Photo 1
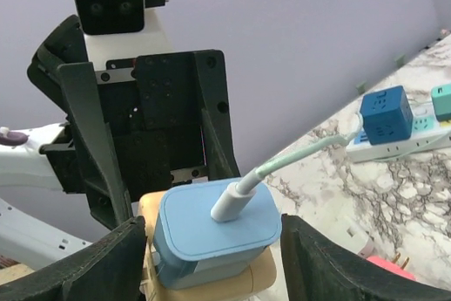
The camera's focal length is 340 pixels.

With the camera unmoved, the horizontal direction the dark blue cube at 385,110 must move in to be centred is left.
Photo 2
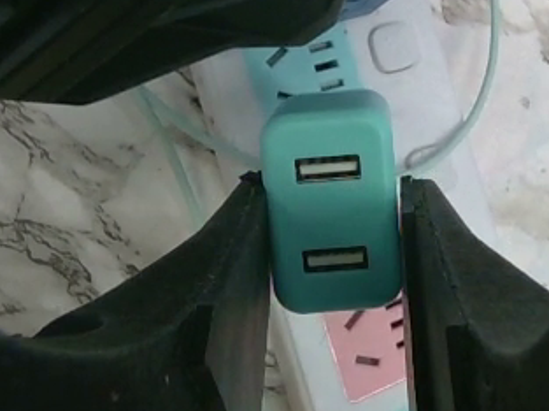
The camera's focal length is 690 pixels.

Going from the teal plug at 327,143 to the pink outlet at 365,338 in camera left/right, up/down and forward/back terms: 0.6 cm right, 6.4 cm down and 7.9 cm forward.
